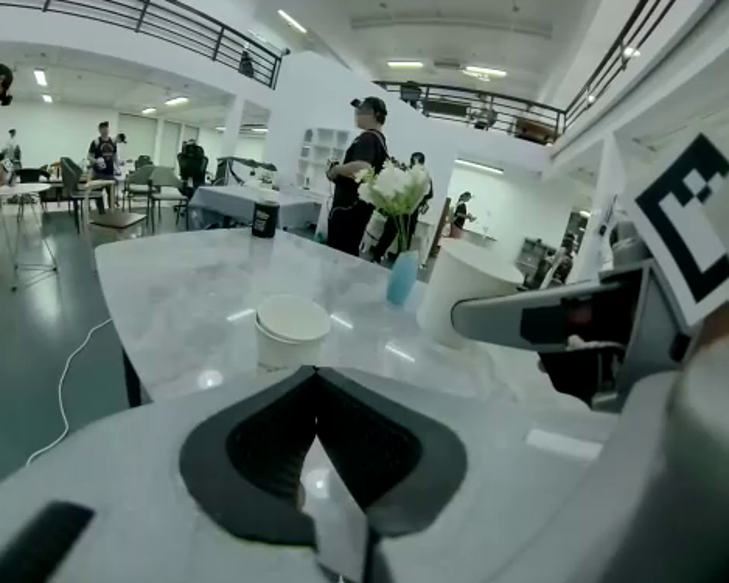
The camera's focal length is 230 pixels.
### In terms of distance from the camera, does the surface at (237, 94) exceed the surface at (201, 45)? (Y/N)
Y

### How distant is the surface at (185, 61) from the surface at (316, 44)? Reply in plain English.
The surface at (316, 44) and the surface at (185, 61) are 12.5 ft apart.

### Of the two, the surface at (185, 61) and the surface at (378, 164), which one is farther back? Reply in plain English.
Comparing the surface at (378, 164) and the surface at (185, 61), the more distant object is the surface at (185, 61).

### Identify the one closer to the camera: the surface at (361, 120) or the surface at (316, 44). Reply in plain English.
For the surface at (361, 120) versus the surface at (316, 44), closer to the camera is the surface at (361, 120).

